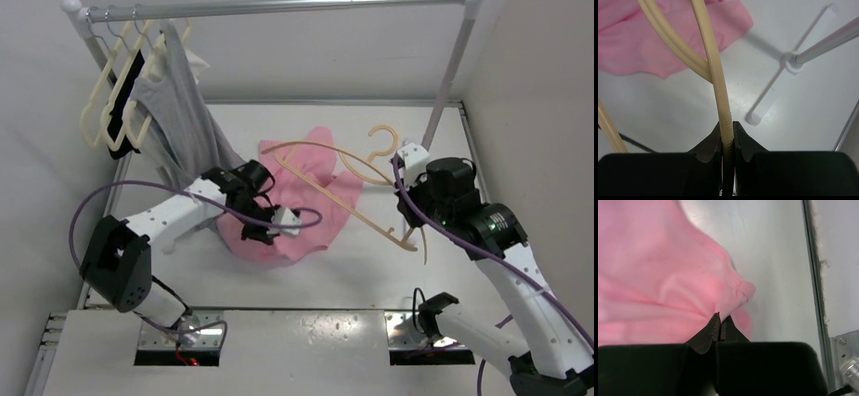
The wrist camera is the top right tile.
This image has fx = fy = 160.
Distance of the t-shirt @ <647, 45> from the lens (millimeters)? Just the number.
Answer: 370
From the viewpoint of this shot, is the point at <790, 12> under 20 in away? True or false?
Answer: True
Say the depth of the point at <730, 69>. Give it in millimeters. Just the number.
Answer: 395
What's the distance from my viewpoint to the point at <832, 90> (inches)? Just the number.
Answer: 16.9
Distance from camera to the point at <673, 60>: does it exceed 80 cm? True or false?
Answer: False
